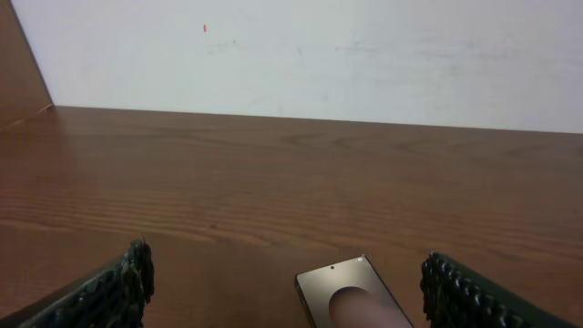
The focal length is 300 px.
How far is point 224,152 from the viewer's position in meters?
0.488

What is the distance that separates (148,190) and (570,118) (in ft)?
2.620

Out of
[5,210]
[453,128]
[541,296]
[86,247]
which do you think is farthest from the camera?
[453,128]

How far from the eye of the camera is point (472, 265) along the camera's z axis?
1.000 ft

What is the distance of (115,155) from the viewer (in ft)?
1.535

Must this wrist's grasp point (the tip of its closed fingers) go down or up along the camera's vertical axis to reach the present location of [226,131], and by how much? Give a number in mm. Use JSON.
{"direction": "up", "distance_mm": 95}

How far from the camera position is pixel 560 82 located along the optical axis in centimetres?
56.2

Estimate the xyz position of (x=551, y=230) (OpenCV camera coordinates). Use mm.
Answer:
(311, 80, 354)

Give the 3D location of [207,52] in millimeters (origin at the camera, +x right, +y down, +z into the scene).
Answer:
(-164, -212, 559)

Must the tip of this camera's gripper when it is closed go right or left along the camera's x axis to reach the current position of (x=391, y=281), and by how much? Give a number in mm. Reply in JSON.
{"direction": "right", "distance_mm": 95}

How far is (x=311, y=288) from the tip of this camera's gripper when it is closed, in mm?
187

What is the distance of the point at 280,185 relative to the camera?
0.415m

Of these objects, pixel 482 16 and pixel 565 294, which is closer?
pixel 565 294

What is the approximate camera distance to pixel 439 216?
36.9cm

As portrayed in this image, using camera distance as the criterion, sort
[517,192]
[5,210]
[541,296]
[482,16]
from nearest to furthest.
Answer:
[541,296], [5,210], [517,192], [482,16]

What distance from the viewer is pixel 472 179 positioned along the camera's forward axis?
1.456 feet

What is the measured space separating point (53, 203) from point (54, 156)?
135 mm

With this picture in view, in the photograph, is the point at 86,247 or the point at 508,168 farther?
the point at 508,168

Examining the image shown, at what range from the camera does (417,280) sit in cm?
28.7

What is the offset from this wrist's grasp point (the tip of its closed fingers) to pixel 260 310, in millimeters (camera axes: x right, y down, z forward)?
(-28, 93, 160)

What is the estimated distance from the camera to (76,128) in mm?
542

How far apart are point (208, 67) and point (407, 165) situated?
40.9cm

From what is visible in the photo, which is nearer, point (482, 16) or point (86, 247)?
point (86, 247)

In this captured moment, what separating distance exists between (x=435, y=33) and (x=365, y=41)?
0.407ft

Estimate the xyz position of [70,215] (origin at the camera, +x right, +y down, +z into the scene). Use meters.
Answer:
(-0.266, 0.061, 0.349)

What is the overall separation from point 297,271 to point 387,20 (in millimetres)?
454

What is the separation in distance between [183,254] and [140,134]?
1.039 feet
